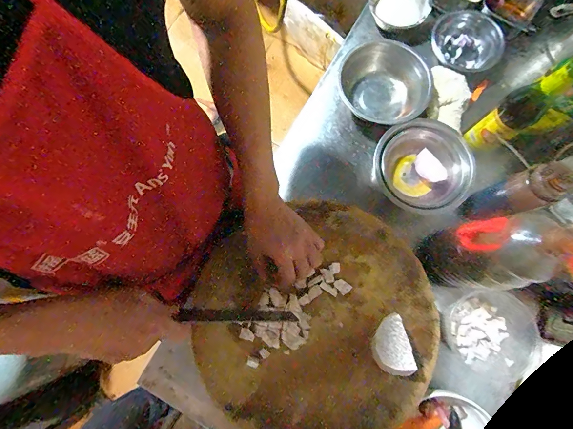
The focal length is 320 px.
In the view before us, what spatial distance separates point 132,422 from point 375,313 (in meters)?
1.329

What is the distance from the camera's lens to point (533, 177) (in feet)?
1.554

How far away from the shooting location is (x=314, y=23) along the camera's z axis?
151.4 centimetres

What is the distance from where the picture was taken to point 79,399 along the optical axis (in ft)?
4.158

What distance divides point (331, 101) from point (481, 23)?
358mm

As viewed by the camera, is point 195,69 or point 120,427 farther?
point 120,427

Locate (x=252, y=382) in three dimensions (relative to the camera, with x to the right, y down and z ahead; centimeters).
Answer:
(-5.4, 26.2, 49.8)

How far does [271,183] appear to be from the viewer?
466 millimetres

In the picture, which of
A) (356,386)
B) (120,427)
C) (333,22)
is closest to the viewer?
(356,386)

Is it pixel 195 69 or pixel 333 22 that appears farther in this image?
pixel 333 22

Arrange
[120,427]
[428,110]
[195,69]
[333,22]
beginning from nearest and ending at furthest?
[195,69] → [428,110] → [120,427] → [333,22]

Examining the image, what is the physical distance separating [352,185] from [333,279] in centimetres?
22.7

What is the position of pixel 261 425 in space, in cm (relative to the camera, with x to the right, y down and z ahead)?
(-3.7, 32.0, 48.6)

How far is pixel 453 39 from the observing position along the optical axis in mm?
728

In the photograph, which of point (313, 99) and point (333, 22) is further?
point (333, 22)

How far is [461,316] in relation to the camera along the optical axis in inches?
22.77

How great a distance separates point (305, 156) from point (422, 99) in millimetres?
266

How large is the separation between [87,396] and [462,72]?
1.684m

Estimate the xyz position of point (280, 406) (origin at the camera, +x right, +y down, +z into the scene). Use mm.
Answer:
(-9, 299, 497)

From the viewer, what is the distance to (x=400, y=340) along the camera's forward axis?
0.460 meters

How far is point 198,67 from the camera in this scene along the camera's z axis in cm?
40.5

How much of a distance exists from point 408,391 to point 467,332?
0.557 feet

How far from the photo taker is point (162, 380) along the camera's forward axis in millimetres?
592
